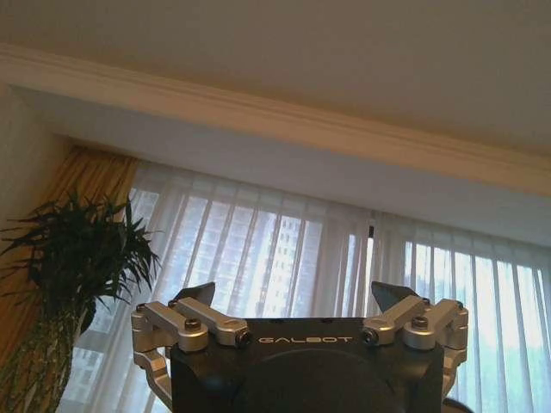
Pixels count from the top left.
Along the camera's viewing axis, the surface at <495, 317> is 2463 millimetres out.
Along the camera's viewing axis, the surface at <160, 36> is 1662 millimetres out.
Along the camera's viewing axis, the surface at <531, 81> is 1475 millimetres out.
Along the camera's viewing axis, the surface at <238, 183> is 2717 millimetres out.
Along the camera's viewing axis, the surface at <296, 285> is 2462 millimetres out.
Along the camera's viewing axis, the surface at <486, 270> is 2604 millimetres out.
